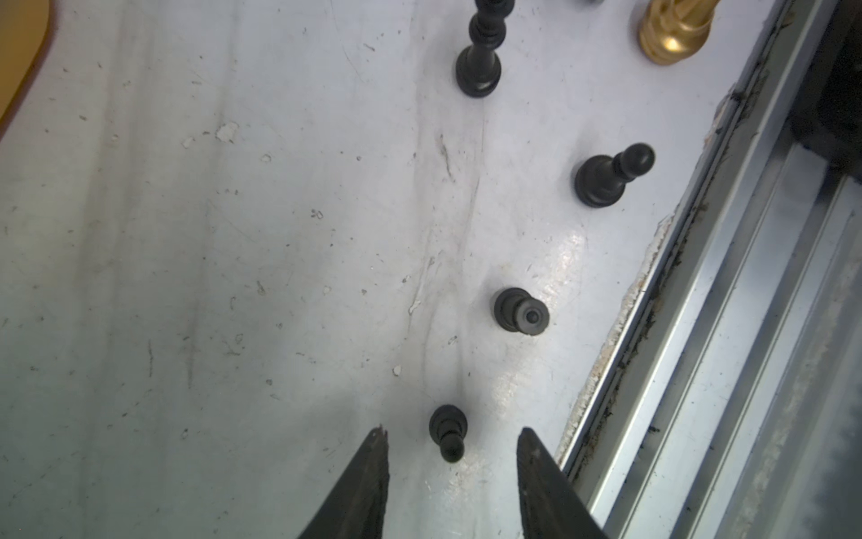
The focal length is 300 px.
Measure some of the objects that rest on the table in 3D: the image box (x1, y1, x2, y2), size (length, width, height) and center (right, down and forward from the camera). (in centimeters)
1. black chess piece: [494, 287, 550, 336]; [1.5, 1.2, 2.5]; [3.3, 1.4, 11.4] cm
2. black chess piece: [429, 404, 467, 463]; [1.5, 1.1, 1.9]; [0.7, 5.7, 11.5] cm
3. black chess piece: [574, 143, 655, 208]; [1.9, 1.4, 2.7]; [6.9, -3.4, 11.5] cm

